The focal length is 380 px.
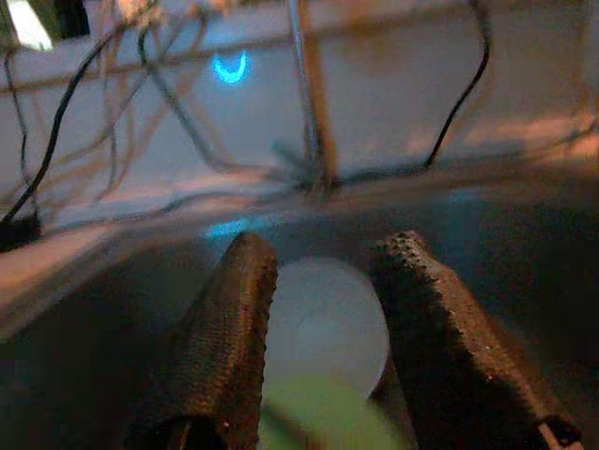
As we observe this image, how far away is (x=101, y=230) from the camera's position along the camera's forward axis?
50.5cm

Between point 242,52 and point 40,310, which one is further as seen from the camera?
point 242,52

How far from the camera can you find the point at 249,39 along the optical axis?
461 millimetres

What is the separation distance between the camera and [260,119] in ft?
1.652

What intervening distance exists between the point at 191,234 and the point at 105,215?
17.4 centimetres

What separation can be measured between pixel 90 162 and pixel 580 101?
0.685 meters

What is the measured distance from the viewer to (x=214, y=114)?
1.649ft

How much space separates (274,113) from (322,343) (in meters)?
0.299

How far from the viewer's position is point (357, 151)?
533mm

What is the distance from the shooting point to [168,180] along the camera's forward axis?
1.787 ft

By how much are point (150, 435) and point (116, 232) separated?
0.477 m

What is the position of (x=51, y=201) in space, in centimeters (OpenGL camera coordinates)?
(-36.2, 3.1, -54.3)

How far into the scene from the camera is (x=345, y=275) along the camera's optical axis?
1.405 ft

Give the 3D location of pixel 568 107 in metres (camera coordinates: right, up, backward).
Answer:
(0.370, 0.158, -0.505)

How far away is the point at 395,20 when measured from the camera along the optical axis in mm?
458

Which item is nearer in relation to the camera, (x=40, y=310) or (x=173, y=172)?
(x=40, y=310)

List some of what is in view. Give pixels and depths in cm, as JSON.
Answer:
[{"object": "pale blue bowl", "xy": [328, 322], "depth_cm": 42.8}]

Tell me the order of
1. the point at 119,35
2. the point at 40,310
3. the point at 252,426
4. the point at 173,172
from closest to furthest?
the point at 252,426 → the point at 40,310 → the point at 119,35 → the point at 173,172
